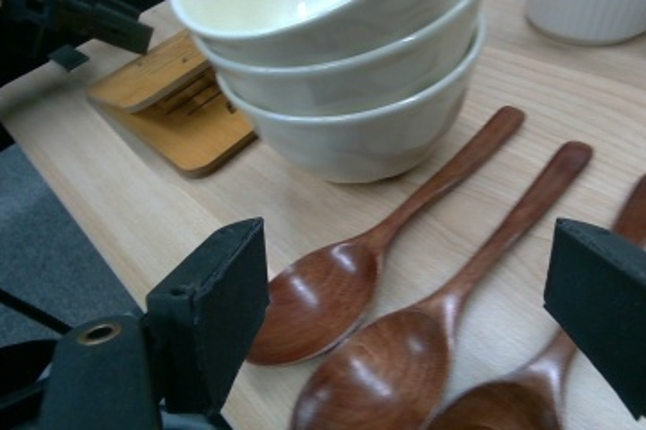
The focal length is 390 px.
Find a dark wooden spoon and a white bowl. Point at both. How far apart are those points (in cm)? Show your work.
Dark wooden spoon: pixel (374, 389), depth ~ 13.6 cm
White bowl: pixel (356, 85), depth ~ 13.0 cm
Difference across the image ~ 10.5 cm
Depth difference = 13.6 - 13.0 = 0.6 cm
Straight-line distance = sqrt(difference across the image**2 + depth difference**2) = sqrt(10.5**2 + 0.6**2) = 10.5 cm
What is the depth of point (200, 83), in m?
0.274
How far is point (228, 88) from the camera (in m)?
0.159
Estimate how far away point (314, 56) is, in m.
0.122
